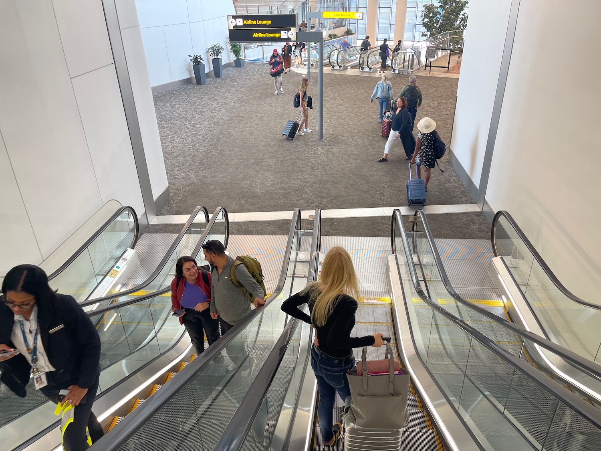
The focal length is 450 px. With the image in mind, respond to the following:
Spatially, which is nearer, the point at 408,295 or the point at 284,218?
the point at 408,295

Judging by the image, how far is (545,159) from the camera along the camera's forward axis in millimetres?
5832

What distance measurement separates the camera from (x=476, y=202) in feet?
28.0

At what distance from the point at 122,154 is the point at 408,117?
5.85 meters

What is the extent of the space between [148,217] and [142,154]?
46.1 inches

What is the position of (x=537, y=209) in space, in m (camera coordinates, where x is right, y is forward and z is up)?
(3.17, 5.99, 0.21)

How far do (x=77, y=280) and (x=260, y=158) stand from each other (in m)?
6.33

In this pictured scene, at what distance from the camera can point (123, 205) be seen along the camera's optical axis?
7266 mm

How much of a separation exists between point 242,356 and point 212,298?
63 centimetres

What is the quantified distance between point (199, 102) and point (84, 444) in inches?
573

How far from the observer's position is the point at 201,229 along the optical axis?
7152 mm

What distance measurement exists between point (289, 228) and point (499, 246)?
11.1 feet

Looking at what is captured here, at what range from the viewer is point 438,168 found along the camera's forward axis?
10.1 m

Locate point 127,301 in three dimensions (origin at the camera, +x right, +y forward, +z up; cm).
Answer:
(-153, 394, -67)

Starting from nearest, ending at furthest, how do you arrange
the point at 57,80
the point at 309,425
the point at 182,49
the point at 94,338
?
the point at 94,338 → the point at 309,425 → the point at 57,80 → the point at 182,49

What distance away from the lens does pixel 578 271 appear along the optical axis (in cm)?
480

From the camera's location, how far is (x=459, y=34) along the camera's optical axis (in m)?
22.6

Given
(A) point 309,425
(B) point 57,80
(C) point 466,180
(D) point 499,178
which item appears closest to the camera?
(A) point 309,425

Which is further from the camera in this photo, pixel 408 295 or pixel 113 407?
pixel 408 295

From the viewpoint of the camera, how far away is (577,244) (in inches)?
192

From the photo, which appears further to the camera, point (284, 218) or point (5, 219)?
point (284, 218)

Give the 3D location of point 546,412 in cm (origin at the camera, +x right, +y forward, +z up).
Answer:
(116, 212, -88)

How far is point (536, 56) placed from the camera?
6320mm
